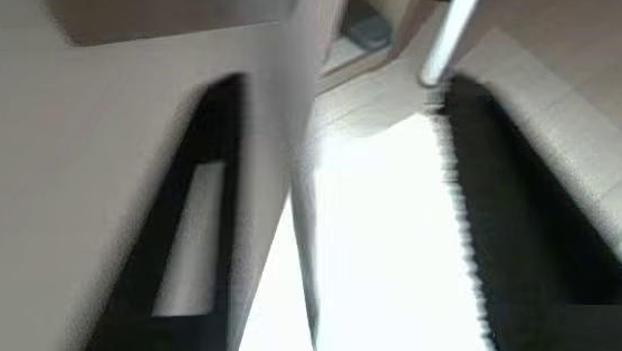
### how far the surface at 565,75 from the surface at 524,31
about 0.14 m

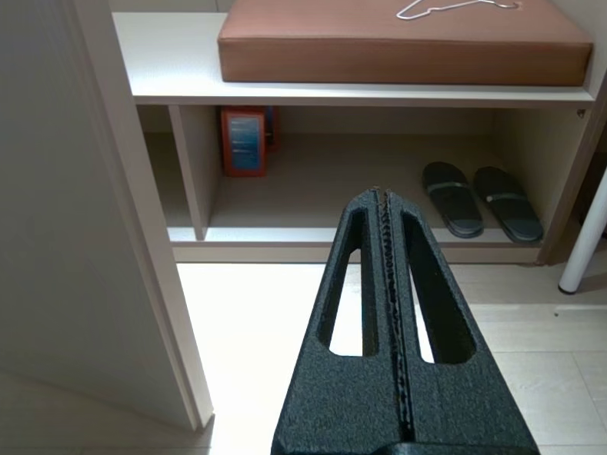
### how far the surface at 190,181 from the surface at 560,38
about 0.79 m

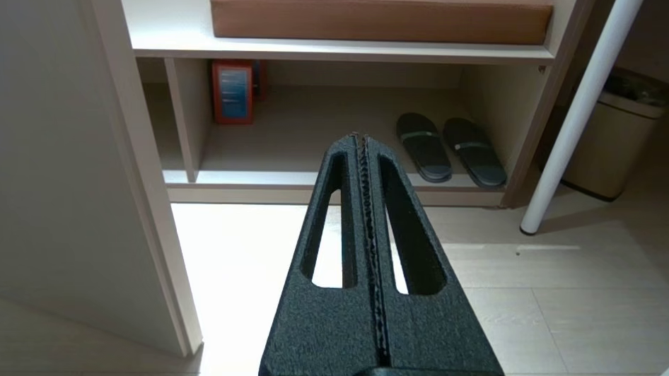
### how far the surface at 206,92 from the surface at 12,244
about 0.64 m

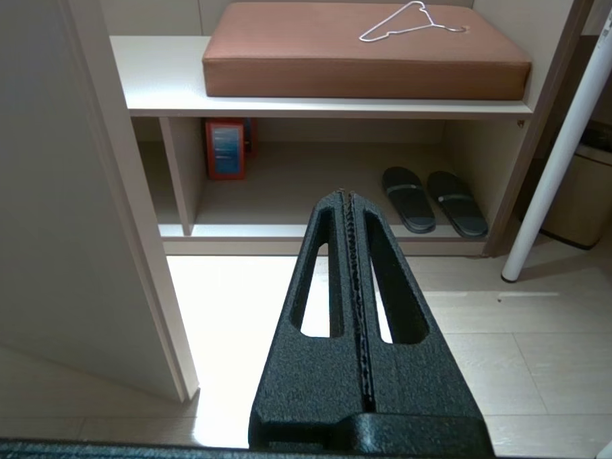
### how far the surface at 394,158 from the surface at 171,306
about 0.97 m

